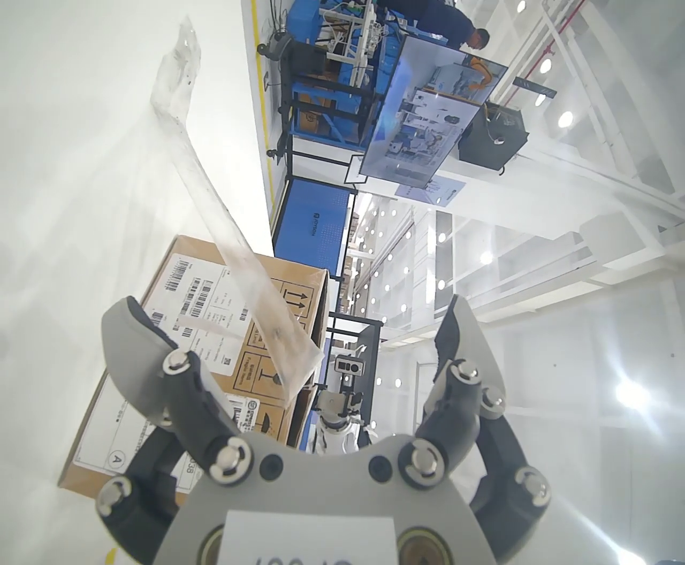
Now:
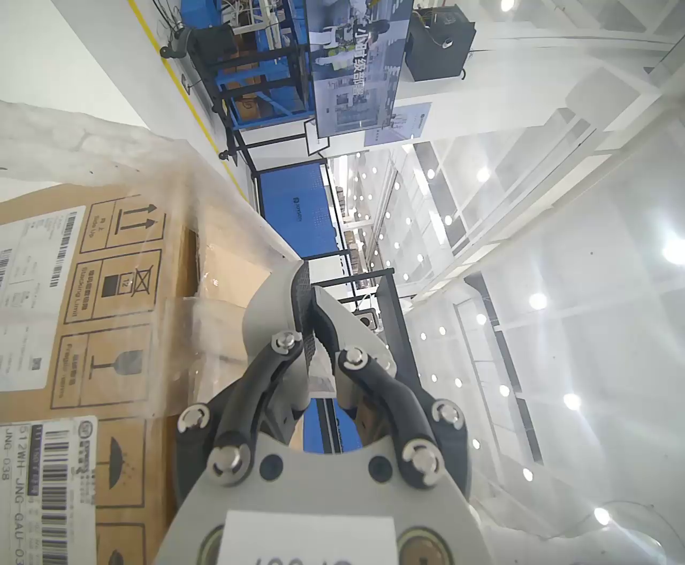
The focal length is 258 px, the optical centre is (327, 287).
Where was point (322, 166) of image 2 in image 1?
[352, 195]
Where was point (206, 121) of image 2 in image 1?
[268, 118]
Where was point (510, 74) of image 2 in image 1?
[541, 186]
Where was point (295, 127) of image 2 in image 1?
[343, 155]
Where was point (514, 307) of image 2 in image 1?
hidden
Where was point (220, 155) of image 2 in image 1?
[268, 152]
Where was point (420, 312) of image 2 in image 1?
[384, 358]
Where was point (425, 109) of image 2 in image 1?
[459, 187]
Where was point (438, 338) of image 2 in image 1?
[391, 389]
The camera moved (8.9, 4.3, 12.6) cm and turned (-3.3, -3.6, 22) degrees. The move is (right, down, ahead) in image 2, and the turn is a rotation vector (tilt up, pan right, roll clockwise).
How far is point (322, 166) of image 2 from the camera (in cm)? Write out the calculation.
Match in image 1: (352, 195)
Lens distortion: small
Corrected for the turn = (352, 195) rotated by (3.3, 3.6, -22) degrees = (329, 172)
Parallax in x = 329 - 322 = 7 px, too small to triangulate
Estimated depth: about 377.0 cm
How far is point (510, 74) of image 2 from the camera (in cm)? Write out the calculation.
Match in image 1: (541, 186)
Lens distortion: too large to triangulate
Estimated depth: about 295.0 cm
